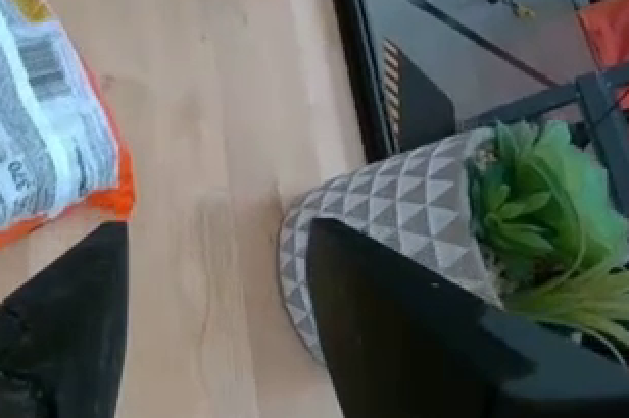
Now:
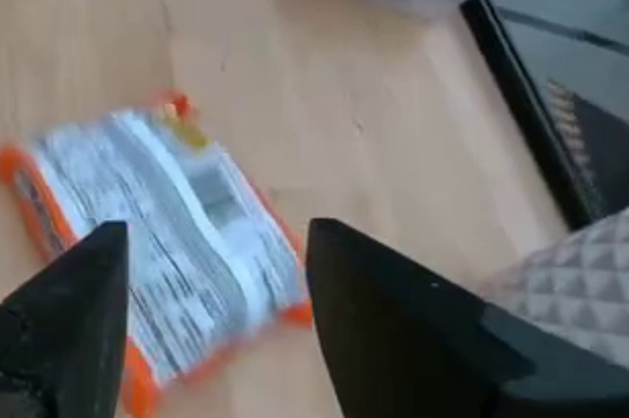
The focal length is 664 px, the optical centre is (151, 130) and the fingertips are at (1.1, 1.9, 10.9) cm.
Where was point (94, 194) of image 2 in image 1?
out of view
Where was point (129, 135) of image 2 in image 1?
out of view
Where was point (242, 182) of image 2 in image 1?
[74, 62]
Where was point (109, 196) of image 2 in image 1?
out of view
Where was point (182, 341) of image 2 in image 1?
out of view
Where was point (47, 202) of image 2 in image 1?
out of view
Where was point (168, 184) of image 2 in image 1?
out of view
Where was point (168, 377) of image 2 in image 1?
out of view
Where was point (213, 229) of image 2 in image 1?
[35, 102]
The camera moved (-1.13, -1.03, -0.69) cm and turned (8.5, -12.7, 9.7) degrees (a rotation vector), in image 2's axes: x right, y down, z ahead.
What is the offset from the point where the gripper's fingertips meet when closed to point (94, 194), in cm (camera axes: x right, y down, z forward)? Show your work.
Same point in image 1: out of view, so can't triangulate
Depth ≈ 28.6 cm
Right of the camera = (x - centre x) × depth / focal length = (94 - 151) × 28.6 / 664 = -2.5 cm
Down from the camera = (y - centre y) × depth / focal length = (194 - 130) × 28.6 / 664 = 2.8 cm
Offset = (right, down, depth) - fingertips = (-2.5, 2.8, 28.6) - (1.1, 1.9, 10.9) = (-3.6, 0.9, 17.7) cm
Between the fingers? no
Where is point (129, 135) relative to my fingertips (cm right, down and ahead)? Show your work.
Same point in image 1: out of view, so can't triangulate
Depth ≈ 31.6 cm
Right of the camera = (x - centre x) × depth / focal length = (129 - 151) × 31.6 / 664 = -1.0 cm
Down from the camera = (y - centre y) × depth / focal length = (135 - 130) × 31.6 / 664 = 0.2 cm
Offset = (right, down, depth) - fingertips = (-1.0, 0.2, 31.6) - (1.1, 1.9, 10.9) = (-2.1, -1.7, 20.7) cm
Between the fingers? no
